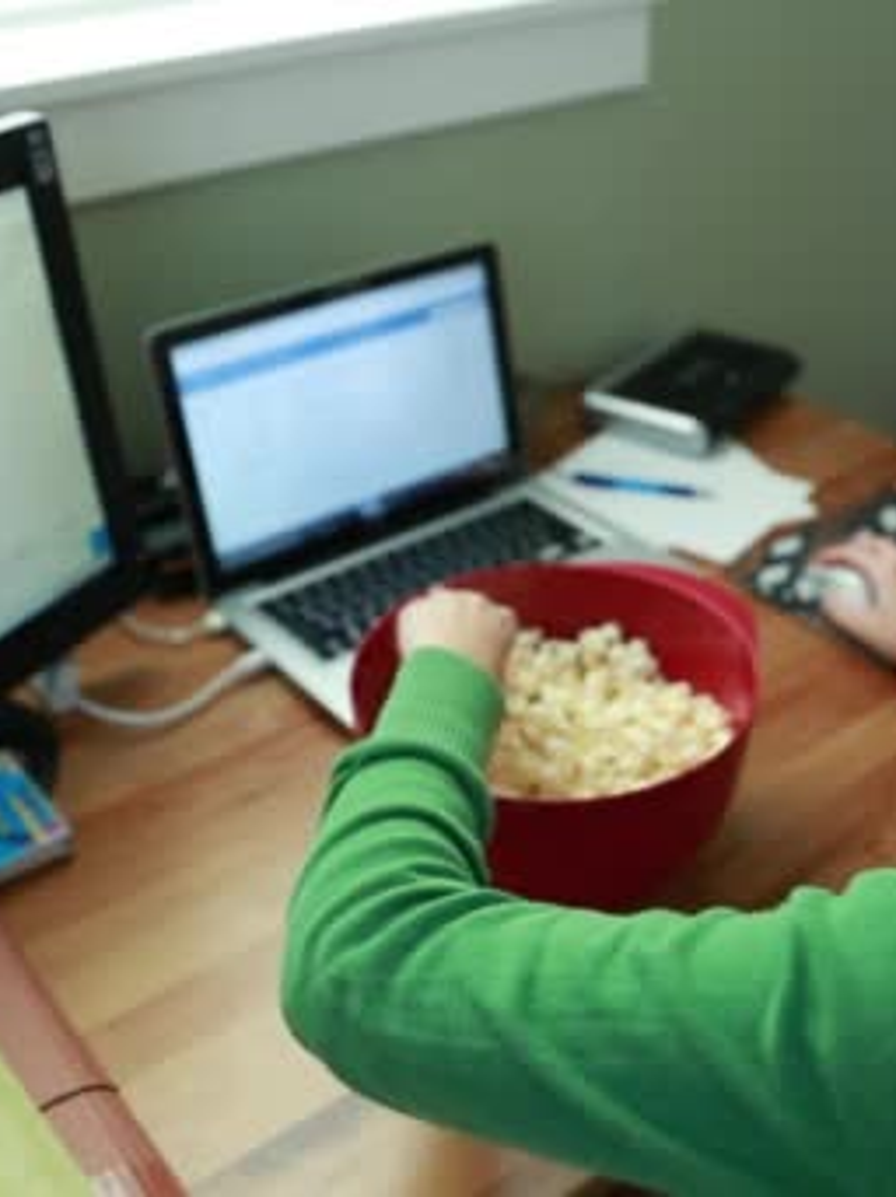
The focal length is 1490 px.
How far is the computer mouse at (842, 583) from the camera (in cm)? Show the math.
Edges: (802, 582), (870, 586)
Physical size across the view ≈ 5.1 cm
Apparent size = sqrt((870 - 802)^2 + (586 - 582)^2) = 68 px
Depth = focal length * physical size / apparent size = 1490 * 5.1 / 68 = 111.7 cm
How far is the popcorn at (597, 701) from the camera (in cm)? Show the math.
Edges: (501, 716), (734, 716)
Physical size across the view ≈ 14.2 cm
Apparent size = 734 - 501 = 233 px
Depth = focal length * physical size / apparent size = 1490 * 14.2 / 233 = 90.8 cm
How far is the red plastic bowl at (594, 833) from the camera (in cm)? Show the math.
Edges: (349, 683), (760, 683)
Physical size across the view ≈ 23.7 cm
Apparent size = 760 - 349 = 411 px
Depth = focal length * physical size / apparent size = 1490 * 23.7 / 411 = 85.9 cm
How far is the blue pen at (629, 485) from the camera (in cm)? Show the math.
Edges: (570, 477), (704, 493)
Physical size across the view ≈ 11.6 cm
Apparent size = sqrt((704 - 570)^2 + (493 - 477)^2) = 135 px
Depth = focal length * physical size / apparent size = 1490 * 11.6 / 135 = 128.0 cm
